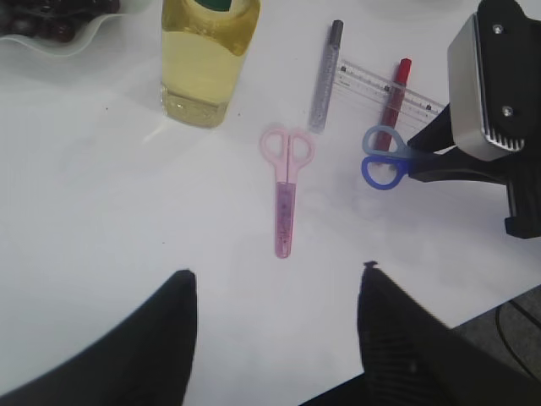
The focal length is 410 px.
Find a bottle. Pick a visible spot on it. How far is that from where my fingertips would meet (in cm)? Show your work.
Where the fingertips would meet: pixel (278, 299), depth ≈ 12.0 cm
Bottle: pixel (207, 59), depth ≈ 27.6 cm
Forward = object depth - fingertip depth = 27.6 - 12.0 = 15.6 cm
Right of the fingertips ≈ -4.4 cm
Down from the fingertips ≈ -11.8 cm
Straight-line distance = √(forward² + right² + down²) = √(15.6² + (-4.4)² + (-11.8)²) = 20.0 cm
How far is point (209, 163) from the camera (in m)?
0.374
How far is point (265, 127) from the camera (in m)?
0.398
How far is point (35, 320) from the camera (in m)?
0.306
